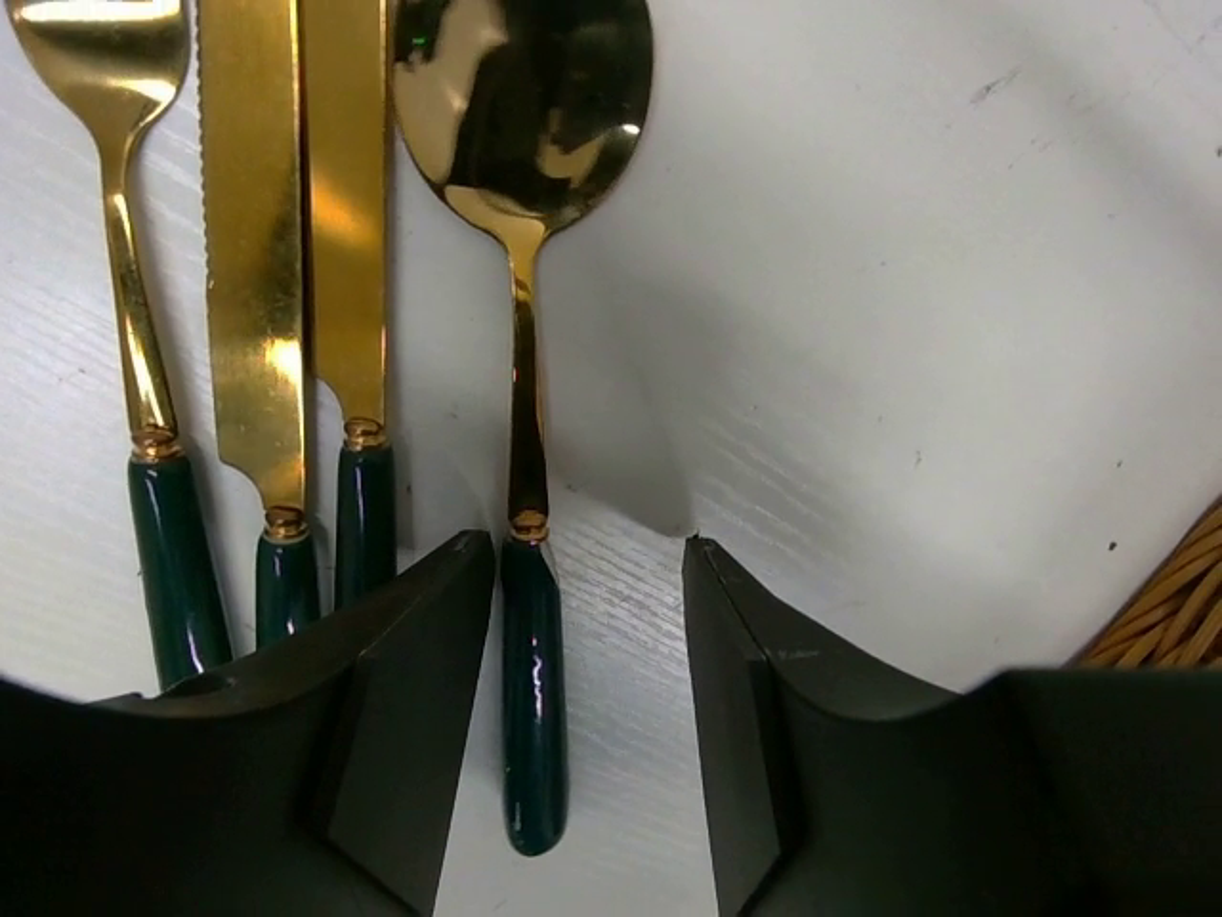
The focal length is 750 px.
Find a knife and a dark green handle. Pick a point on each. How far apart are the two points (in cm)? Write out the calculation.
Knife: at (249, 37), depth ≈ 11.0 cm
Dark green handle: at (531, 673), depth ≈ 15.5 cm
Gap in the image plane ≈ 11.3 cm
Depth gap = 15.5 − 11.0 = 4.5 cm
Straight-line distance = √(gap in the image plane² + depth gap²) = √(11.3² + 4.5²) = 12.2 cm
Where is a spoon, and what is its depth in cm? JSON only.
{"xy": [520, 94], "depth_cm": 11.8}
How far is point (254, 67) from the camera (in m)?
0.111
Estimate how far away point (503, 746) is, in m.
0.164
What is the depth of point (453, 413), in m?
0.138
